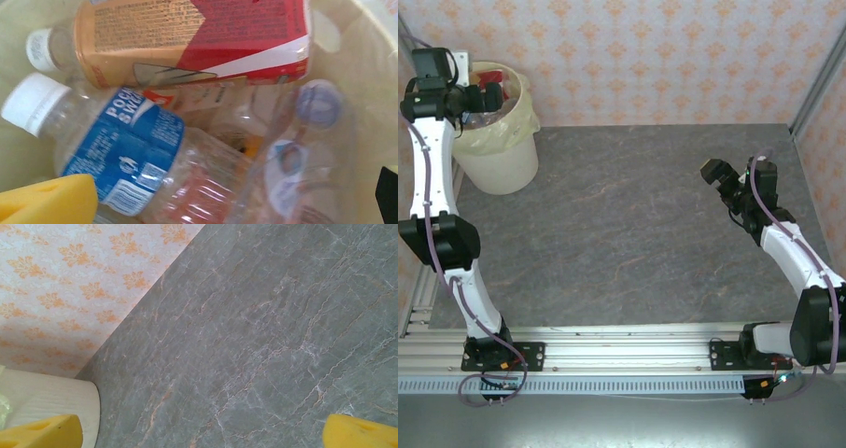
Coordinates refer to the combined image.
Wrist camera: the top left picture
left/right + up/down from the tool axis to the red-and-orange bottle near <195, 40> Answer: Shift it 2.3 cm to the left and 1.8 cm up.
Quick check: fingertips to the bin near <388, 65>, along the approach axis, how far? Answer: About 7.9 cm.
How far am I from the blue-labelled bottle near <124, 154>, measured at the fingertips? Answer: approx 7.7 cm
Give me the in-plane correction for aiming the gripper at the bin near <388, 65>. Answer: That's 8.6 cm to the right and 0.6 cm up.
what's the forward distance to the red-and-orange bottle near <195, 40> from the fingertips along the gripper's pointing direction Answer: Something like 8.6 cm.
